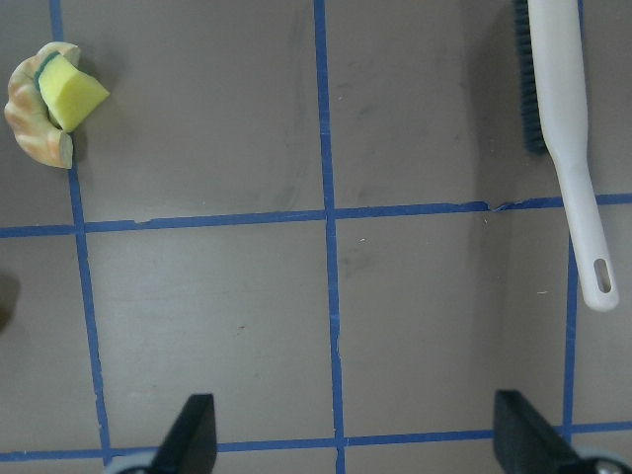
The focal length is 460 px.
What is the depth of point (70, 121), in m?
0.416
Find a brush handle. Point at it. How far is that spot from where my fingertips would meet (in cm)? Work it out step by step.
Where the fingertips would meet: at (352, 405), depth ≈ 16.0 cm
Brush handle: at (597, 281), depth ≈ 36.5 cm
Ahead = object depth - fingertip depth = 36.5 - 16.0 = 20.5 cm
Right of the fingertips ≈ 21.1 cm
Down from the fingertips ≈ -2.2 cm
Total distance = √(ahead² + right² + down²) = √(20.5² + 21.1² + (-2.2)²) = 29.5 cm
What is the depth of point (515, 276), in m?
0.453
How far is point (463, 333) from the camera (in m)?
0.462
